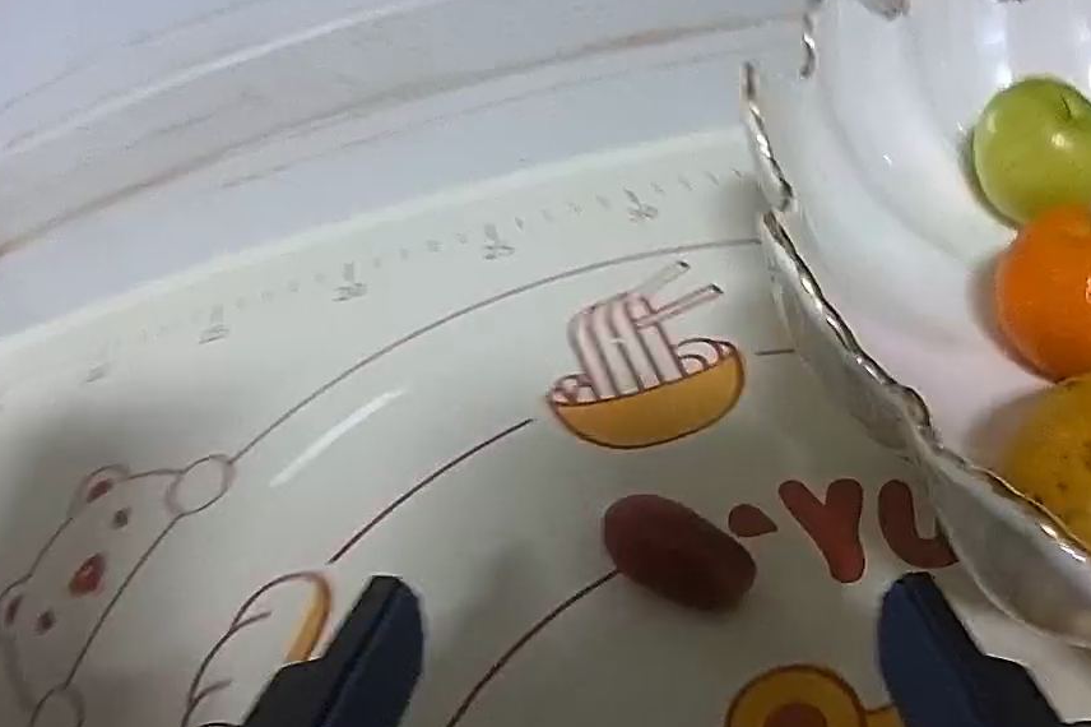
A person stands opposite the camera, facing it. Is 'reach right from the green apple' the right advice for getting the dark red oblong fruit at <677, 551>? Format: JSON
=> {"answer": "yes"}
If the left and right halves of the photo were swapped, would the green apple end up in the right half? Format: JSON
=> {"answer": "no"}
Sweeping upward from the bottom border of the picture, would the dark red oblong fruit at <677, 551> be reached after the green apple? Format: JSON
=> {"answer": "no"}
